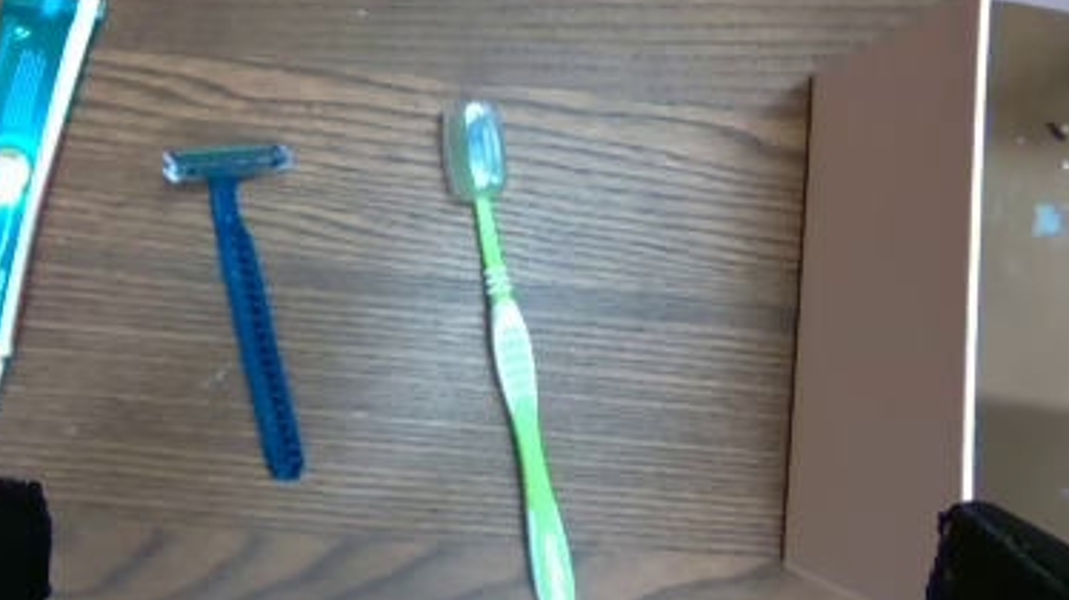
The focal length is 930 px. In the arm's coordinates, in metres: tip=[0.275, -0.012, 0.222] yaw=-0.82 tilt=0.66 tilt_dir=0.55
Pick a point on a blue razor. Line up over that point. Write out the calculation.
Blue razor: at (192, 164)
Going straight down, the gripper lands at: (380, 424)
Offset right in the image ~ -0.064 m
Offset up in the image ~ 0.083 m
Image right, in the arm's axes = (cos(yaw), sin(yaw)) = (cos(-0.82), sin(-0.82)) = (0.682, -0.731)
Image up, in the arm's axes = (-sin(yaw), cos(yaw)) = (0.731, 0.682)
Move = offset right * image right + offset up * image up = -0.064 * (0.682, -0.731) + 0.083 * (0.731, 0.682) = (0.017, 0.103) m
Target = tip + move = (0.275, -0.012) + (0.017, 0.103) = (0.292, 0.091) m
Length of the move = sqrt(0.017**2 + 0.103**2) = 0.104 m
Lined up before the move (within 0.02 m)? 0.104 >= 0.02, so no
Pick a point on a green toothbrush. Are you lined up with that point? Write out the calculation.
Green toothbrush: at (473, 118)
Going straight down, the gripper lands at: (380, 424)
Offset right in the image ~ 0.026 m
Offset up in the image ~ 0.103 m
Image right, in the arm's axes = (cos(yaw), sin(yaw)) = (cos(-0.82), sin(-0.82)) = (0.682, -0.731)
Image up, in the arm's axes = (-sin(yaw), cos(yaw)) = (0.731, 0.682)
Move = offset right * image right + offset up * image up = 0.026 * (0.682, -0.731) + 0.103 * (0.731, 0.682) = (0.093, 0.051) m
Target = tip + move = (0.275, -0.012) + (0.093, 0.051) = (0.368, 0.039) m
Length of the move = sqrt(0.093**2 + 0.051**2) = 0.106 m
Lined up (within 0.02 m)? 0.106 >= 0.02, so no
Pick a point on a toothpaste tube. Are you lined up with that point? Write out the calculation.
Toothpaste tube: at (47, 18)
Going straight down, the gripper lands at: (380, 424)
Offset right in the image ~ -0.119 m
Offset up in the image ~ 0.135 m
Image right, in the arm's axes = (cos(yaw), sin(yaw)) = (cos(-0.82), sin(-0.82)) = (0.682, -0.731)
Image up, in the arm's axes = (-sin(yaw), cos(yaw)) = (0.731, 0.682)
Move = offset right * image right + offset up * image up = -0.119 * (0.682, -0.731) + 0.135 * (0.731, 0.682) = (0.018, 0.179) m
Target = tip + move = (0.275, -0.012) + (0.018, 0.179) = (0.293, 0.167) m
Length of the move = sqrt(0.018**2 + 0.179**2) = 0.180 m
Lined up (within 0.02 m)? 0.180 >= 0.02, so no
